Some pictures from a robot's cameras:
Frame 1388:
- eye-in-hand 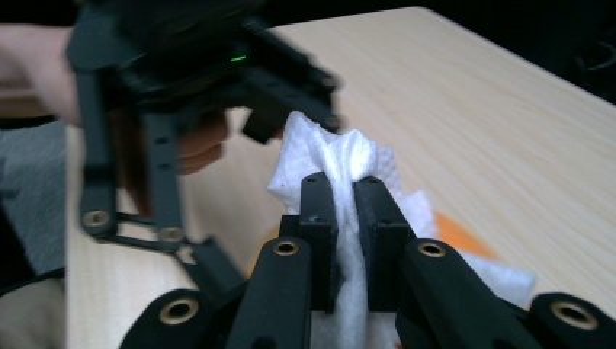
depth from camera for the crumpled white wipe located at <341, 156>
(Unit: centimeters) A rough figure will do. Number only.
12
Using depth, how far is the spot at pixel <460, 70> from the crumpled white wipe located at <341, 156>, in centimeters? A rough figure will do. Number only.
41
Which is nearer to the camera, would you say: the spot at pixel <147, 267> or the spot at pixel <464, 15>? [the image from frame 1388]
spot at pixel <147, 267>
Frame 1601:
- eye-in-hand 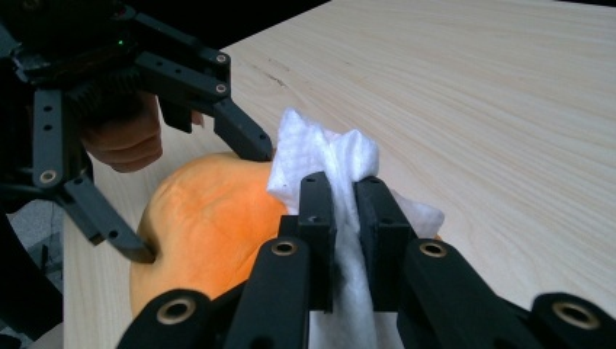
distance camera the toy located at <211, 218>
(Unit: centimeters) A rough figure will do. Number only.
11
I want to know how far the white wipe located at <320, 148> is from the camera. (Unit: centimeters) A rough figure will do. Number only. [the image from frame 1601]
12
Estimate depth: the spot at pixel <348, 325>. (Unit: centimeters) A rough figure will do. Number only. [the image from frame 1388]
8
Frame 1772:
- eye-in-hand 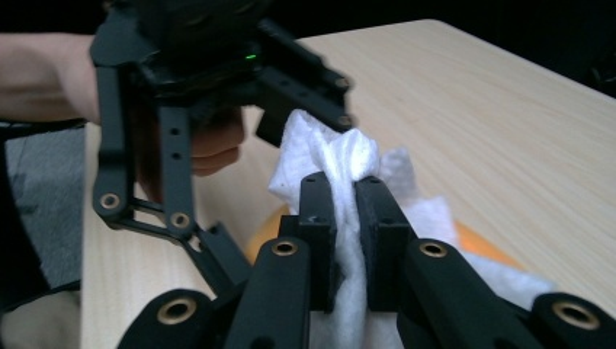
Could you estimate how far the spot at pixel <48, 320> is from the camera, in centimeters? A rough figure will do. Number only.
28
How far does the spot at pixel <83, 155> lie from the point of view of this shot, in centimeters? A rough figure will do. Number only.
132
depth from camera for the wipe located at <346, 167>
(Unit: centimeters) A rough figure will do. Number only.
11
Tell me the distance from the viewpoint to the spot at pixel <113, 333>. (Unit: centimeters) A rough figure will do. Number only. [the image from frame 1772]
18
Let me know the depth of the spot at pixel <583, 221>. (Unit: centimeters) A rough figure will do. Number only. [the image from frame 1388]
27
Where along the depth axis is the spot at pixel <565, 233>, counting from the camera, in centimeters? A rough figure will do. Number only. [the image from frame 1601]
18
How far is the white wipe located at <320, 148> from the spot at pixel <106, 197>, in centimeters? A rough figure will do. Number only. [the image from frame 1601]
27
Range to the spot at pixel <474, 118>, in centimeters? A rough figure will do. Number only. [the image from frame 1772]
36
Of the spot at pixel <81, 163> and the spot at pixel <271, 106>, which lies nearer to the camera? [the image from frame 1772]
spot at pixel <271, 106>
